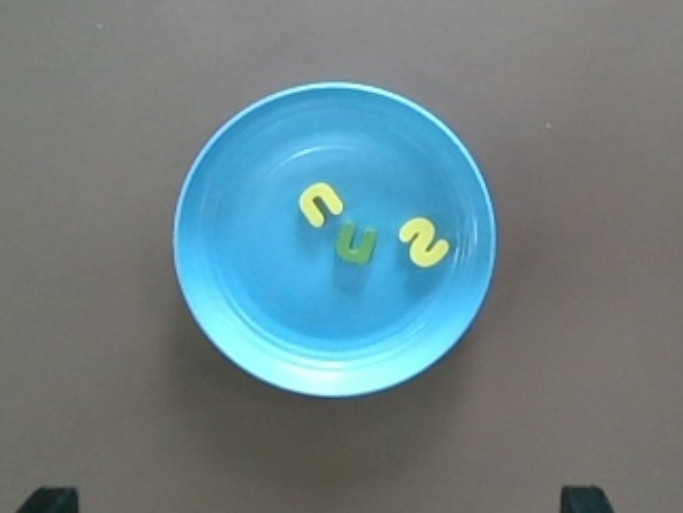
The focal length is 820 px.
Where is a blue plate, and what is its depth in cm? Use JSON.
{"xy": [221, 314], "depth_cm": 51.1}
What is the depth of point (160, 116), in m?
0.506
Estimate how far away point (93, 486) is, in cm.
54.0
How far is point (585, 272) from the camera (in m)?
0.541
